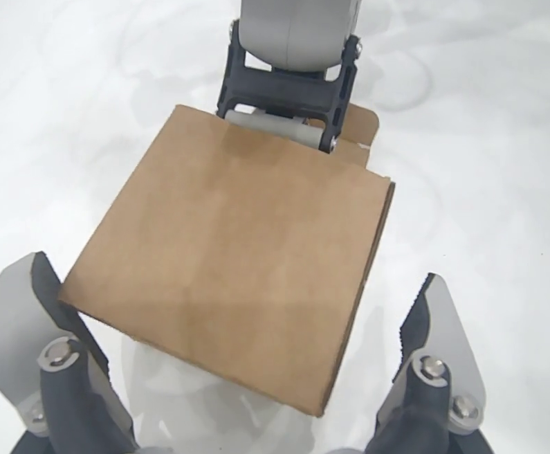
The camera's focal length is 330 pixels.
The real-world distance between the point at (347, 389) and the point at (324, 81) is approximately 13.6 cm.
For the point at (3, 408) versus the point at (281, 158), the deeper object is the point at (3, 408).
Between the point at (271, 129) and the point at (347, 389), the one more in the foreground is the point at (271, 129).
The Euclidean distance from the point at (3, 408) to the point at (281, 158) measures 17.0 cm.
